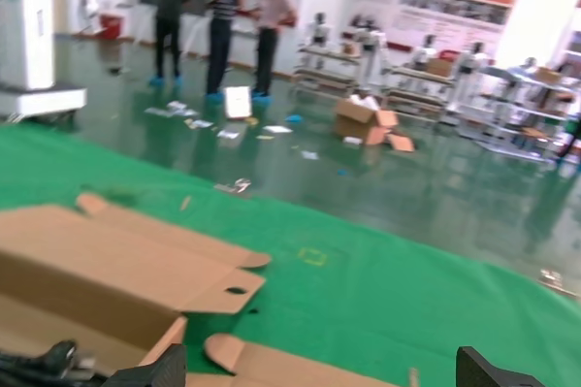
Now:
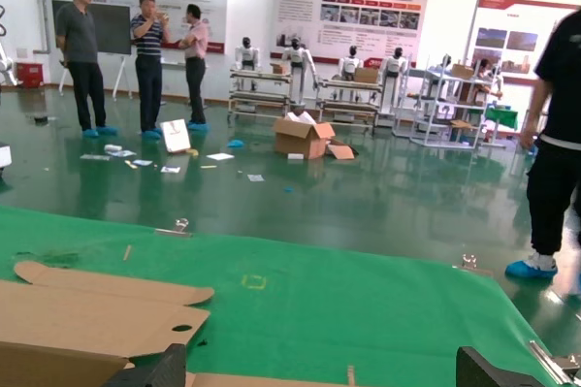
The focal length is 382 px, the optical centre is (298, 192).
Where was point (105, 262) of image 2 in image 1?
[163, 209]
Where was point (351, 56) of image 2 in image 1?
[426, 45]
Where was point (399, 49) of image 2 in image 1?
[478, 44]
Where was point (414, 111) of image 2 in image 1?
[483, 111]
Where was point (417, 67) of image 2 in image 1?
[496, 65]
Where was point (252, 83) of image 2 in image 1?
[319, 61]
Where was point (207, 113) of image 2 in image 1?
[271, 85]
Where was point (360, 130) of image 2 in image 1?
[422, 124]
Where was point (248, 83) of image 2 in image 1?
[315, 61]
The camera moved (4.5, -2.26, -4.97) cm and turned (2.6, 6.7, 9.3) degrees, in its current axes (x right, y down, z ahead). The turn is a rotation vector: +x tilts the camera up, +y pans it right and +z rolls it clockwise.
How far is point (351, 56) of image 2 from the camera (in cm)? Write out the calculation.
In image 1: (426, 45)
Lens distortion: small
Without the rotation = (426, 45) rotated by (-2.6, -6.7, -9.3) degrees = (354, 54)
Shift in x = 354 - 351 = 3 px, too small to triangulate
Depth ≈ 553.5 cm
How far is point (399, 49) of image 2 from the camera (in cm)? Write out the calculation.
In image 1: (478, 44)
Lens distortion: small
Without the rotation = (478, 44) rotated by (-2.6, -6.7, -9.3) degrees = (401, 47)
Shift in x = 401 - 399 = 2 px, too small to triangulate
Depth ≈ 547.5 cm
